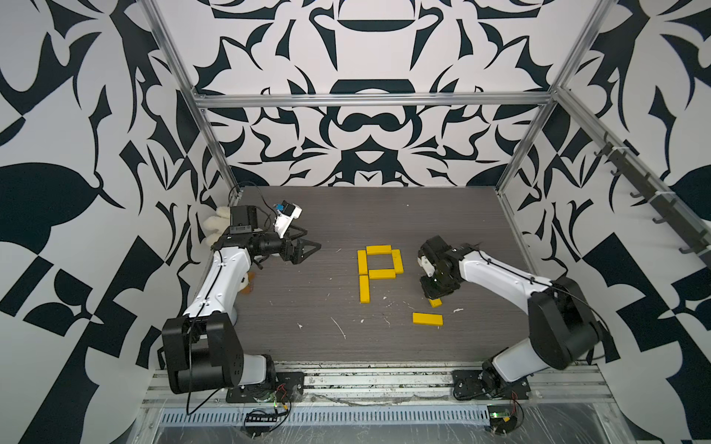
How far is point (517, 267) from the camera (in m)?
0.56
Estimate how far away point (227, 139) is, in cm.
107.0
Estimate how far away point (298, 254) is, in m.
0.71
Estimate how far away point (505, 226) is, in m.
1.14
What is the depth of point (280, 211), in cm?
71.4
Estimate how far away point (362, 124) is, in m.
1.04
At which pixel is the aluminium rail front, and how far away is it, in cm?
(373, 384), 76.6 cm
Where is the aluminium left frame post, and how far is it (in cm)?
(232, 185), 123.3 cm
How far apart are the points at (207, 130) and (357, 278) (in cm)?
75.2
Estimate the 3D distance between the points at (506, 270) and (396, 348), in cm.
43.0
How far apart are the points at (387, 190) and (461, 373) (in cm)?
74.2
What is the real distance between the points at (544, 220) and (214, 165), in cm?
126.8
